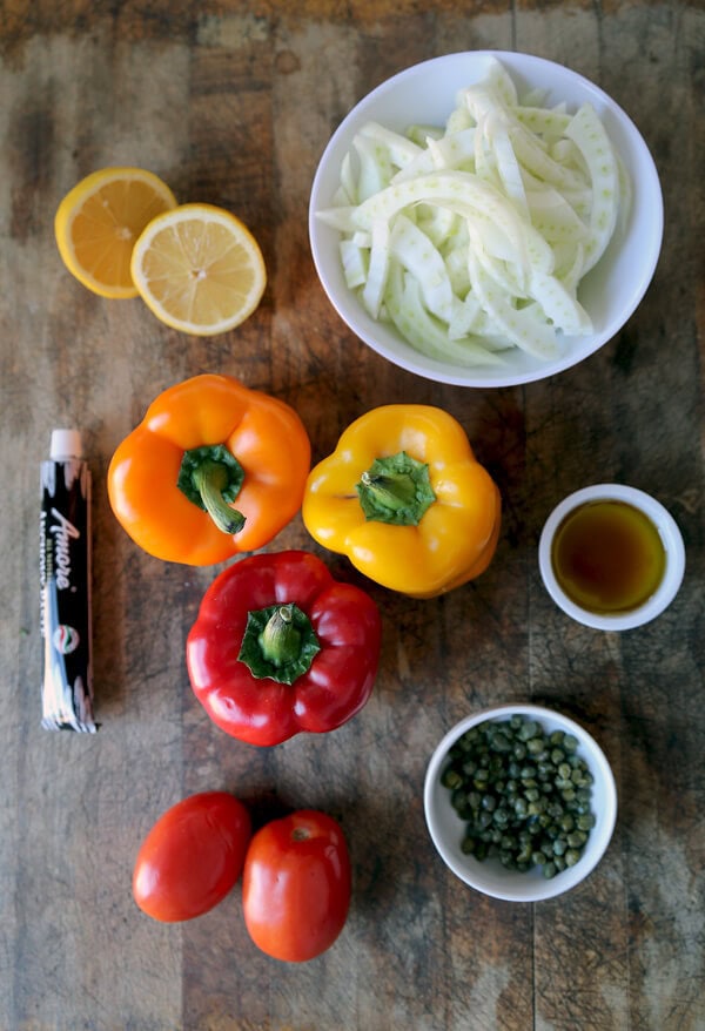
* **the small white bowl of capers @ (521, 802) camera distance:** 59.9 cm
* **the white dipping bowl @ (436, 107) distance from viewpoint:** 59.8 cm
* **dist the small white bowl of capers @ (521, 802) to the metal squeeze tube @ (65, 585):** 23.3 cm
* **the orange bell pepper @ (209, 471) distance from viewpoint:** 57.4 cm
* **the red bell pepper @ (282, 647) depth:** 56.4 cm
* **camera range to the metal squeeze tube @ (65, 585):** 62.5 cm
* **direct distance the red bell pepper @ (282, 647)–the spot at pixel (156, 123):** 26.7 cm
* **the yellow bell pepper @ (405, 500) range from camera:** 56.7 cm
